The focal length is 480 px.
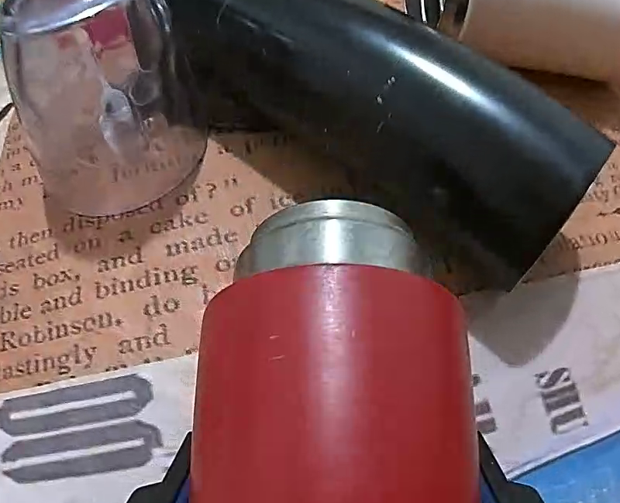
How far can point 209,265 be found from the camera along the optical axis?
16.2cm

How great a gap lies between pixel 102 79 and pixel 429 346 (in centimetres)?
12.5

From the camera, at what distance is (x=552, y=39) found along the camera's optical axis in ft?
0.630

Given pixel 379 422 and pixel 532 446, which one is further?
pixel 532 446

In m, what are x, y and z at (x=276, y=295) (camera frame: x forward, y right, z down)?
(0.085, -0.006, 0.008)

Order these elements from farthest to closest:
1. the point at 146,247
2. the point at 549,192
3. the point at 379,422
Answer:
1. the point at 146,247
2. the point at 549,192
3. the point at 379,422

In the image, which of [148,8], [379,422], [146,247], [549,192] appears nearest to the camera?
[379,422]

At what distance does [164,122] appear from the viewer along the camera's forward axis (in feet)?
0.547

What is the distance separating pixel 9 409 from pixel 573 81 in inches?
12.31

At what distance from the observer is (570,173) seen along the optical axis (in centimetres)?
11.5

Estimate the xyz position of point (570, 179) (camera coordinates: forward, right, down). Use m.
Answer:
(0.114, 0.069, -0.021)

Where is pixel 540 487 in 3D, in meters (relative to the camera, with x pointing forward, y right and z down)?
(0.122, 0.072, 0.072)

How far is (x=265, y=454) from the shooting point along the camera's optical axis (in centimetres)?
7.2

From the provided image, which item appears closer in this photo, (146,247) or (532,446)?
(532,446)

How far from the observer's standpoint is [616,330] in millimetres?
152

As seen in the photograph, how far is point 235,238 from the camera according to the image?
168 millimetres

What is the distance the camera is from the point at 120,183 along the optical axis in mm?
166

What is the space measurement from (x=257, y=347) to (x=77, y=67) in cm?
10.7

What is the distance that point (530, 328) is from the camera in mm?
152

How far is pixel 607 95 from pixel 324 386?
263 mm

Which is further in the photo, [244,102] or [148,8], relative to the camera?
[244,102]

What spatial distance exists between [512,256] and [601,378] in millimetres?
64

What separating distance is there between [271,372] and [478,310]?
0.328 feet
